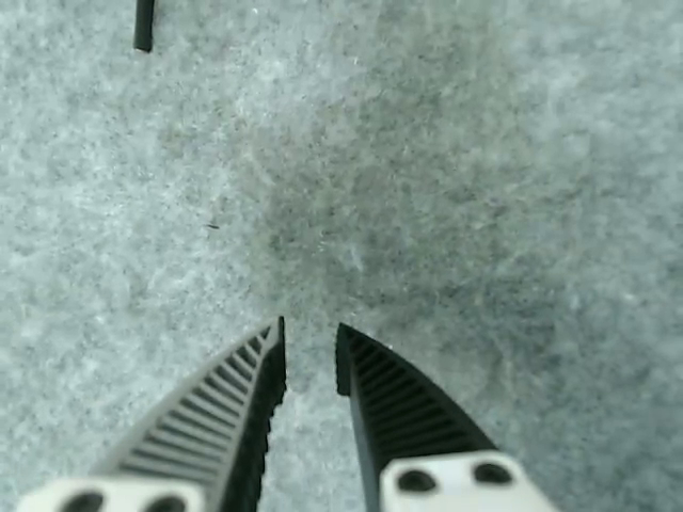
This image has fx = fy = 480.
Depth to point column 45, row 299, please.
146 millimeters

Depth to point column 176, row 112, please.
135 millimeters

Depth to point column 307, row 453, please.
135 millimeters

